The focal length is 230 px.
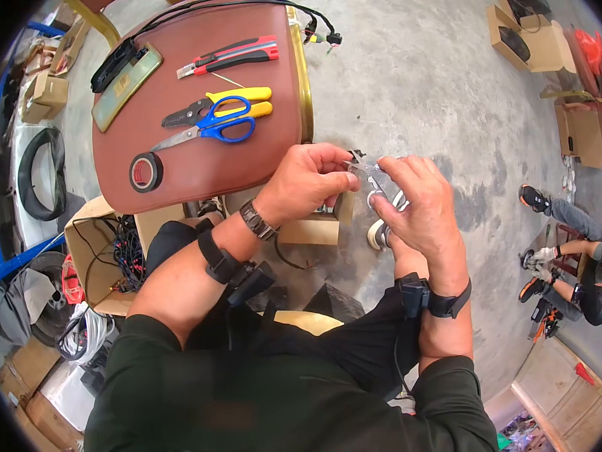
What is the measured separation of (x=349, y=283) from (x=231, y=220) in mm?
675

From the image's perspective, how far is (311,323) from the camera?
576 mm

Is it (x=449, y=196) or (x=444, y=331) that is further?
(x=444, y=331)

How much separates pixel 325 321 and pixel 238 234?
446 millimetres

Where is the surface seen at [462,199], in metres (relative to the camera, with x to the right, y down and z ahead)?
(0.653, -0.113, 0.766)

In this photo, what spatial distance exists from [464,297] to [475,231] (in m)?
0.773

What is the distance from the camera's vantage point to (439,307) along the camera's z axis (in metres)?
0.262

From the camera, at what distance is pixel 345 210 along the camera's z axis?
2.564ft

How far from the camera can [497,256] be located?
2.713ft

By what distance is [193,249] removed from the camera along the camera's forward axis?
0.844 ft

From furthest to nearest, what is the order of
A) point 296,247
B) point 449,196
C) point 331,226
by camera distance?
point 296,247, point 331,226, point 449,196

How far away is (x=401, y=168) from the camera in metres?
0.236

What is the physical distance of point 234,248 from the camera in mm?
256

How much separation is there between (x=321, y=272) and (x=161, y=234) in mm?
597

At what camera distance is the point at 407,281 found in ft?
0.943

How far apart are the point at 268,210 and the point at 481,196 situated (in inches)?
37.72

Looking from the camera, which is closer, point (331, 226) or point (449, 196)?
point (449, 196)

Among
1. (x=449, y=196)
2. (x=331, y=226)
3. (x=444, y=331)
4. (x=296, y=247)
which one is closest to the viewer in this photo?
(x=449, y=196)

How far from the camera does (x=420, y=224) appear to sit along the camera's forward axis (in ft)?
0.773

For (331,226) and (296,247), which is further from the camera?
(296,247)

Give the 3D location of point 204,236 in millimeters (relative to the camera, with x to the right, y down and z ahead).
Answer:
(-117, 12, 264)

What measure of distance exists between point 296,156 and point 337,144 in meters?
0.522

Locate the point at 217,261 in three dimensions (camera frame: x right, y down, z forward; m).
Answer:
(-0.096, 0.040, 0.252)
